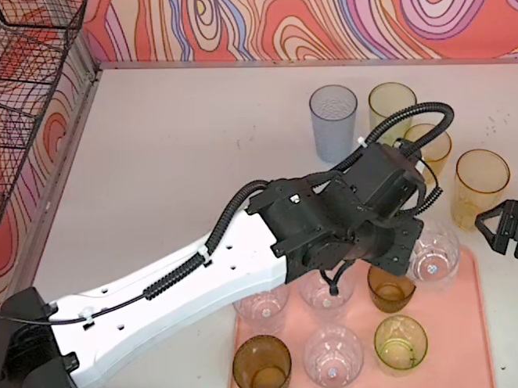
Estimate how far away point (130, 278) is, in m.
0.456
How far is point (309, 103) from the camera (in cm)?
98.6
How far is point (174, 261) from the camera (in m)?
0.465
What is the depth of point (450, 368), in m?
0.829
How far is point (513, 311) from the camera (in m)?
0.898
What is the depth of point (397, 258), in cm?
64.4
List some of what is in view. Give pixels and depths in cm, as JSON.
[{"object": "short bright green cup", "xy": [401, 343], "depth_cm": 85.0}, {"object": "tall pale blue cup", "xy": [332, 107], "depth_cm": 104.4}]
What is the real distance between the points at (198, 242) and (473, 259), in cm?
57.9
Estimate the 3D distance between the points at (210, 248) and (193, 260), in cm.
1.6
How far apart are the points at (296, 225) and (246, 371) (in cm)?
36.8
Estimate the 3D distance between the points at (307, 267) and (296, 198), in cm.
6.1
